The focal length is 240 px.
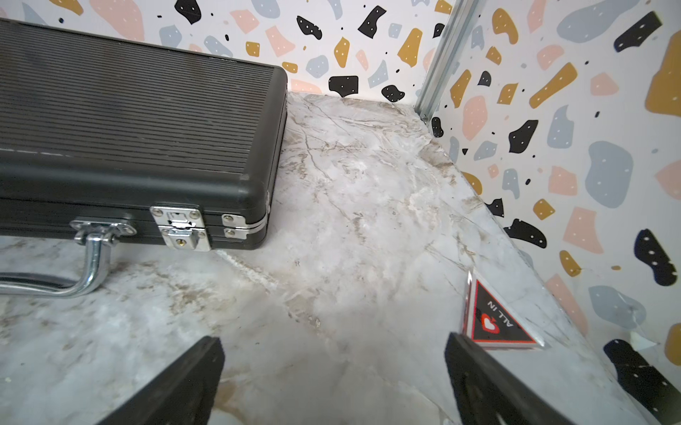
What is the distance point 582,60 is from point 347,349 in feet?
1.167

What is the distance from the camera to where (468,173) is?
1.288ft

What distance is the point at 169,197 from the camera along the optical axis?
140 mm

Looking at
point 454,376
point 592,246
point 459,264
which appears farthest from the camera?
point 592,246

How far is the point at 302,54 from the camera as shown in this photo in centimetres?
39.8

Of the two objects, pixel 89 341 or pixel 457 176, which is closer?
pixel 89 341

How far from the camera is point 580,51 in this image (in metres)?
0.253

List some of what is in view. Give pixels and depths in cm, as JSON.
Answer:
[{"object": "black triangle", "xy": [494, 319], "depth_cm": 18.6}]

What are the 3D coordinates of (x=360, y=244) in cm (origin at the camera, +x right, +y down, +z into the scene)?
(2.3, 2.8, 21.4)

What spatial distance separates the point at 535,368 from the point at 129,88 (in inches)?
14.48

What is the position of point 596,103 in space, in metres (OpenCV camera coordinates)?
(0.263, -0.101, 0.240)

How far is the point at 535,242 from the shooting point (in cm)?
29.2

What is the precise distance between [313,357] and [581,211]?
303 mm

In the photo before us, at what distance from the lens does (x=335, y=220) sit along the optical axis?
0.744ft

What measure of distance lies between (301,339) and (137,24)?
461 mm

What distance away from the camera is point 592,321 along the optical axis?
24.0 cm

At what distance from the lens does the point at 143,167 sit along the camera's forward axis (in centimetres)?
13.9

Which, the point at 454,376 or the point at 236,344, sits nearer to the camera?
the point at 454,376
